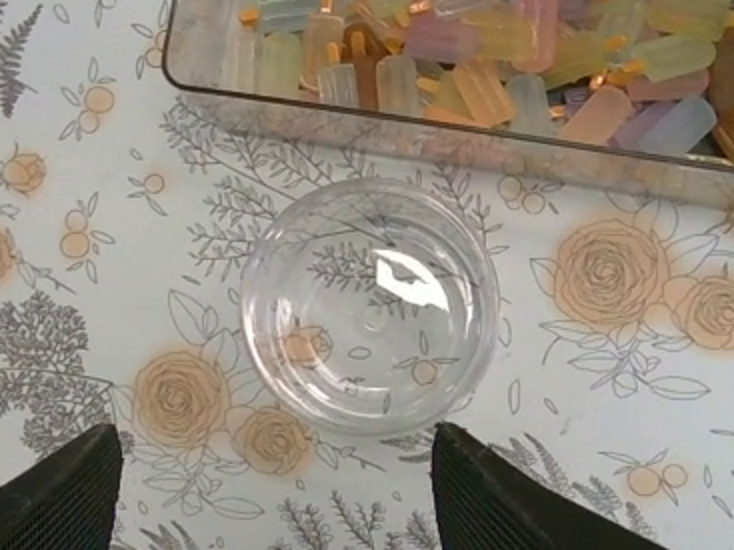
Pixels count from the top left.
the depth at the point at x=291, y=549?

It's roughly 0.300 m from the lens.

Depth of the point at x=199, y=337 from the viewer?

Approximately 0.310 m.

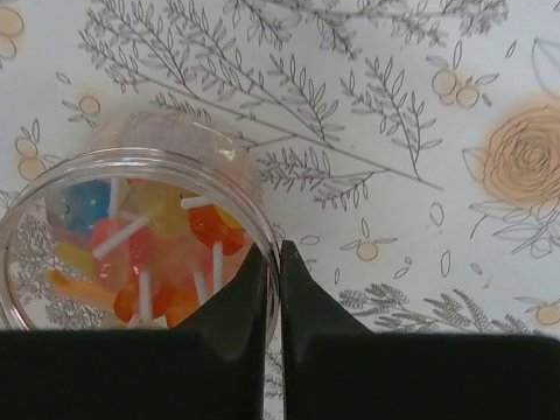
the depth at the point at x=539, y=140?

It's roughly 0.176 m from the lens.

Depth of the point at x=390, y=174 from the viewer?

Approximately 0.186 m.

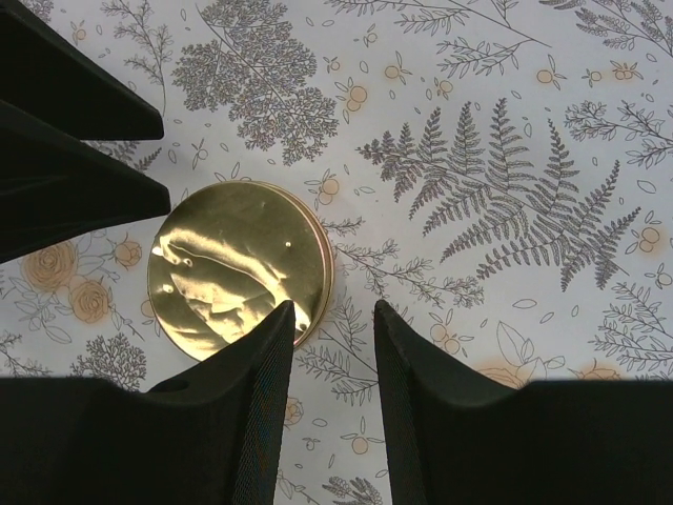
the depth at the point at x=293, y=192?

It's roughly 0.251 m from the lens.

Depth of the point at x=18, y=145 from the viewer?

Approximately 0.117 m.

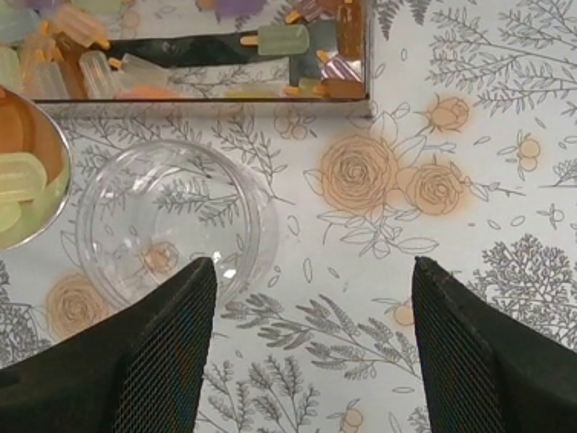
the depth at the point at x=446, y=19?

It's roughly 0.307 m from the lens.

Depth of the point at x=6, y=83 from the viewer?

Approximately 0.338 m.

